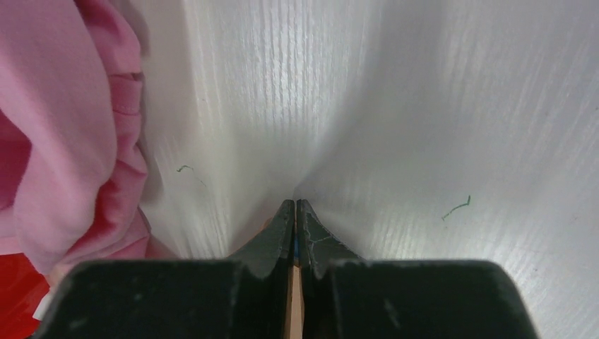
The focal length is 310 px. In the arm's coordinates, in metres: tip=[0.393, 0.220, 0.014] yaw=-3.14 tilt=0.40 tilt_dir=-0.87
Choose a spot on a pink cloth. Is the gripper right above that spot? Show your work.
Pink cloth: at (73, 165)
Going straight down, the gripper lands at: (297, 198)
Error right in the picture ≈ -0.064 m
Error up in the picture ≈ 0.041 m
Picture right, in the arm's axes = (cos(yaw), sin(yaw)) = (cos(-3.14), sin(-3.14)) = (-1.000, -0.002)
Picture up, in the arm's axes = (-sin(yaw), cos(yaw)) = (0.002, -1.000)
Move = error right × picture right + error up × picture up = -0.064 × (-1.000, -0.002) + 0.041 × (0.002, -1.000) = (0.064, -0.041) m
Goal = tip + move = (0.393, 0.220) + (0.064, -0.041) = (0.457, 0.179) m
Length of the move = √(0.064² + (-0.041)²) = 0.076 m
Lined up (within 0.02 m)? 0.076 ≥ 0.02, so no
